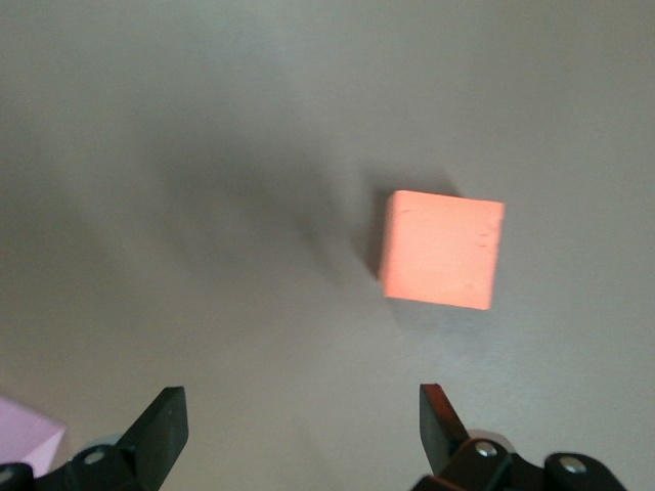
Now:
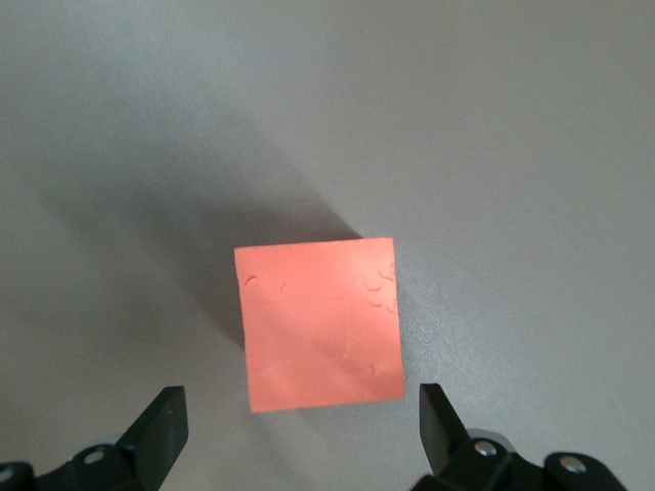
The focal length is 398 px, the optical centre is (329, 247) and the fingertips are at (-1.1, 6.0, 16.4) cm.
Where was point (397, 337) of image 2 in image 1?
[491, 269]
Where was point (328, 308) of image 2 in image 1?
[449, 240]
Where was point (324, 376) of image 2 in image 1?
[438, 284]
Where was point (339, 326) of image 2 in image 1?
[454, 254]
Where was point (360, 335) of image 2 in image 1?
[466, 263]
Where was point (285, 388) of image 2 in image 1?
[410, 285]
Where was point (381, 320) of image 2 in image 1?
[482, 256]
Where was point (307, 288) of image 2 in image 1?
[439, 225]
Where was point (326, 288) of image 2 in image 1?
[452, 228]
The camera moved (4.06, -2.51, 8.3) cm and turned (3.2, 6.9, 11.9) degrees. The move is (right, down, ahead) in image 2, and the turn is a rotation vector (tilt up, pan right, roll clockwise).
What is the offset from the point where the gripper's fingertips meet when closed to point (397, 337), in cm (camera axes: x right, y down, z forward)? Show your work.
In image 1: (491, 269)
Lens distortion: small
Without the rotation = (491, 269) rotated by (-3.2, -6.9, -11.9) degrees = (441, 262)
Shift in y = 262 - 337 = -75 px
Pixels from centre = 262 - 247 = 15 px
Depth = (focal length · move down - pixels from centre · move ahead) / shift = (398 · (-2.51) - 15 · 8.3) / (-75) = (-998.98 - 124.5) / (-75) = -1123.48 / (-75) = 15.0 cm
Right of the camera = (x - centre x) · depth / focal length = (397 - 329) · 15.0 / 398 = 2.6 cm
Down from the camera = (y - centre y) · depth / focal length = (337 - 247) · 15.0 / 398 = 3.4 cm
From the fingertips = (right, down, depth) - fingertips = (2.6, 3.4, 15.0) - (-1.1, 6.0, 16.4) = (3.7, -2.6, -1.4) cm
Between the fingers? no
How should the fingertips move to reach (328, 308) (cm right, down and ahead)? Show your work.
In image 1: (449, 240)
Lens distortion: small
Without the rotation = (449, 240) rotated by (-3.2, -6.9, -11.9) degrees = (397, 243)
Shift in x = 397 - 328 = 69 px
Pixels from centre = 397 - 329 = 68 px
Depth = (focal length · move right - pixels from centre · move ahead) / shift = (398 · 4.06 - 68 · 8.3) / 69 = (1615.88 - 564.4) / 69 = 1051.48 / 69 = 15.2 cm
Right of the camera = (x - centre x) · depth / focal length = (328 - 329) · 15.2 / 398 = 0.0 cm
Down from the camera = (y - centre y) · depth / focal length = (308 - 247) · 15.2 / 398 = 2.3 cm
From the fingertips = (right, down, depth) - fingertips = (0.0, 2.3, 15.2) - (-1.1, 6.0, 16.4) = (1.1, -3.7, -1.2) cm
Between the fingers? no
